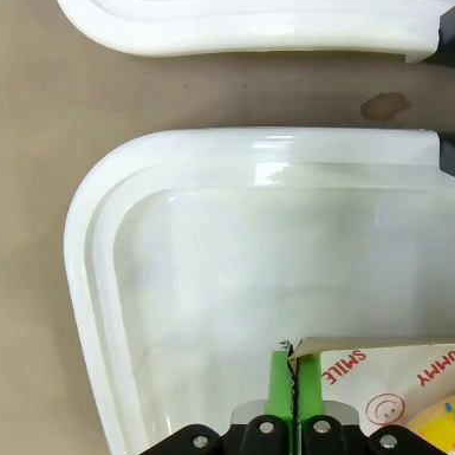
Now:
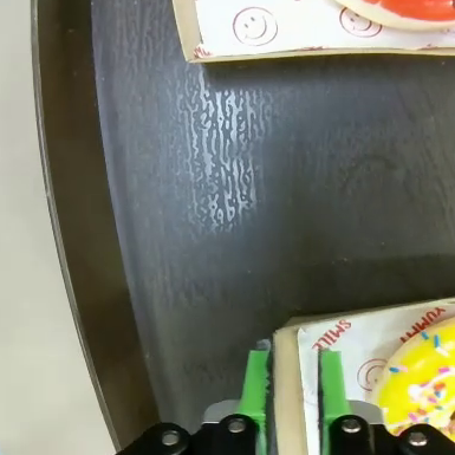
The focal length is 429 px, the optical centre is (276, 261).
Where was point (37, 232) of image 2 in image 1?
out of view
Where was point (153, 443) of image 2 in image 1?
on the gripper
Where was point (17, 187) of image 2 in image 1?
out of view
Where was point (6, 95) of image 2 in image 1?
out of view
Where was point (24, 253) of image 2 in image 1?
out of view
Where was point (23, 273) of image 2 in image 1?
out of view
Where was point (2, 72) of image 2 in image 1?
out of view
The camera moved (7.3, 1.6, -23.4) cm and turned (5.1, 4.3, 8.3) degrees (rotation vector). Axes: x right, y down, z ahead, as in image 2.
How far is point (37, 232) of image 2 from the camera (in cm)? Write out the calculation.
Match in image 1: out of view, so can't triangulate
Depth by eye ~ 38.2 cm
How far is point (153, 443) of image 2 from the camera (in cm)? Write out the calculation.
Match in image 1: it moves with the camera, so can't triangulate
Depth by eye ~ 9.4 cm
